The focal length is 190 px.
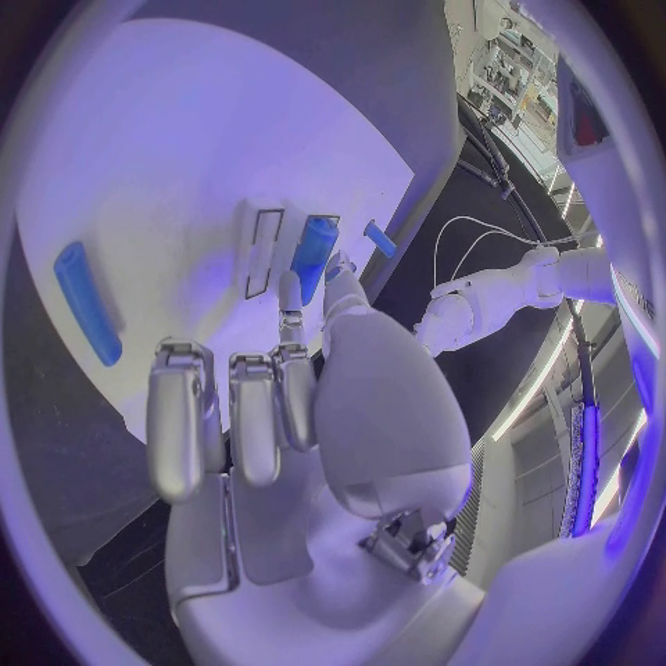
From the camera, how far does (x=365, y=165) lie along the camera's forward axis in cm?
14.6

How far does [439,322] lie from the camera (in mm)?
318

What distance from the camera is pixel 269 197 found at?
9.8 cm

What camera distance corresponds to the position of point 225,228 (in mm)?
88

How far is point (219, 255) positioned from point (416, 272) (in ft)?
2.40

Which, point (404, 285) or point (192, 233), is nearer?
point (192, 233)

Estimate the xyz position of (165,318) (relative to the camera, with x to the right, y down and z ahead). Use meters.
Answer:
(-0.095, -0.007, 0.087)

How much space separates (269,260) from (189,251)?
5.4 centimetres

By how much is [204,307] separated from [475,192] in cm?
80.6

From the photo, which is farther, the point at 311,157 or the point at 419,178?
the point at 419,178

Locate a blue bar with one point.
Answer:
(88, 301)

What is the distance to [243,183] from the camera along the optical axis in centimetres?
8.0

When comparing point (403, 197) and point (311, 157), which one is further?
point (403, 197)

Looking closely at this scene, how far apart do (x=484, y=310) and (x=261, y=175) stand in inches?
16.31

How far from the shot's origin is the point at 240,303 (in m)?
0.14

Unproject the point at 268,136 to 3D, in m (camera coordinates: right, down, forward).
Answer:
(-0.029, -0.079, 0.072)

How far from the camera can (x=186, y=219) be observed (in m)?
0.07

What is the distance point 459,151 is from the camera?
1.281ft
